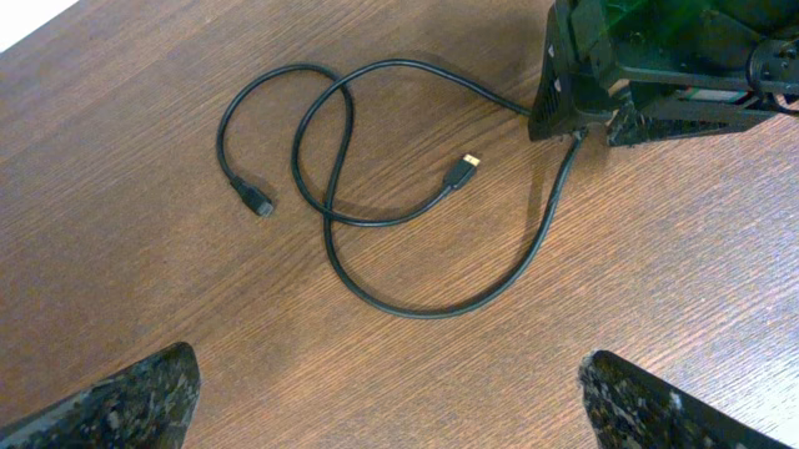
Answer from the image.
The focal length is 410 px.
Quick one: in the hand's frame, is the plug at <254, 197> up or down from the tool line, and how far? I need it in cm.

Move 4.6cm down.

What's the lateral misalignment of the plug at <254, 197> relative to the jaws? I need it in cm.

11.3cm to the left or so.

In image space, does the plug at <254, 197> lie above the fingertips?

Yes.

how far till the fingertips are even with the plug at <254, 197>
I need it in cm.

It's 21.9cm.

